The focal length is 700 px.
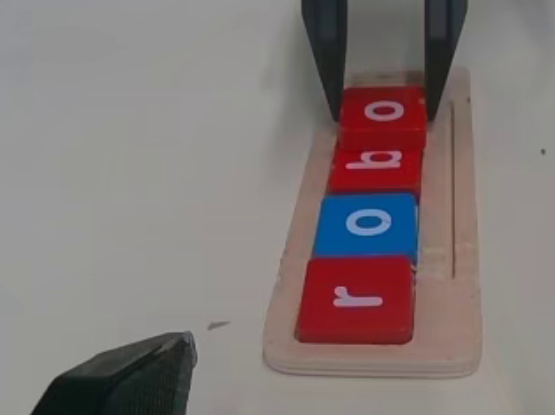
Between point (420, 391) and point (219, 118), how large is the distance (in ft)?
0.550

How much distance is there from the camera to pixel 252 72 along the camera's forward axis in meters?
0.339

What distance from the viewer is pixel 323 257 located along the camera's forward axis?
0.212m

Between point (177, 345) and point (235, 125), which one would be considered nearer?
point (177, 345)

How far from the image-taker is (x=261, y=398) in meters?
0.187

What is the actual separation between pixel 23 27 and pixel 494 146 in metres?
0.287

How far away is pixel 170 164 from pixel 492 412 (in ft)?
0.544

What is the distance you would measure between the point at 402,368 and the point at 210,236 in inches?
3.56

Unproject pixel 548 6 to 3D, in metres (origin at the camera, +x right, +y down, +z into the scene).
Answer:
(0.140, -0.105, 0.358)

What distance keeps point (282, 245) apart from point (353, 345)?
5.5 centimetres

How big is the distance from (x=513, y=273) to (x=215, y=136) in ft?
0.464

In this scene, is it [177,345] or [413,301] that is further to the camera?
[413,301]

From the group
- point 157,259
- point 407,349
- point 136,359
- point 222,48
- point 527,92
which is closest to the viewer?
point 136,359

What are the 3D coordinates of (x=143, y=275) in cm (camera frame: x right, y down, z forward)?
(-4.3, 2.3, 23.5)

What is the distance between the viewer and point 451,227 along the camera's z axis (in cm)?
22.7

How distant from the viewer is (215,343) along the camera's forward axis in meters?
0.205

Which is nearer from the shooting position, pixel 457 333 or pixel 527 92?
pixel 457 333

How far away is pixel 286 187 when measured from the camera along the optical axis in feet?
0.864

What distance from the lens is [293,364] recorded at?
0.631 ft

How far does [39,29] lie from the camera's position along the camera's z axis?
422 mm

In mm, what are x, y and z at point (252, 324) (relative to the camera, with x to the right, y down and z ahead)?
(-7, 35, 209)

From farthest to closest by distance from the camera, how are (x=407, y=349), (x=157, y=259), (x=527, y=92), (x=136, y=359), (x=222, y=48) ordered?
(x=222, y=48), (x=527, y=92), (x=157, y=259), (x=407, y=349), (x=136, y=359)

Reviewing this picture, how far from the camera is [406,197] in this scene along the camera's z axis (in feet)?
0.742
